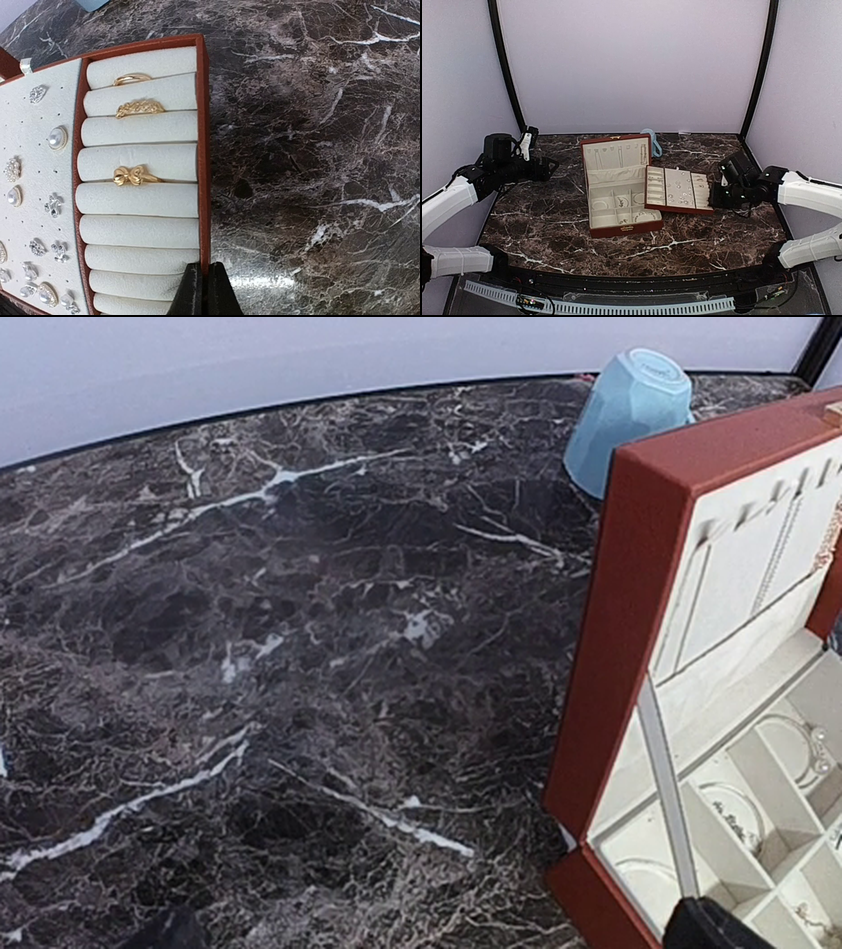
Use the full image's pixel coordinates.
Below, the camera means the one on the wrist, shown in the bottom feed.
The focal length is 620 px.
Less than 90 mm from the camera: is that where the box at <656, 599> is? no
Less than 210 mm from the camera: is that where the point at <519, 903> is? no
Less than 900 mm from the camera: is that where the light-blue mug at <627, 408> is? yes
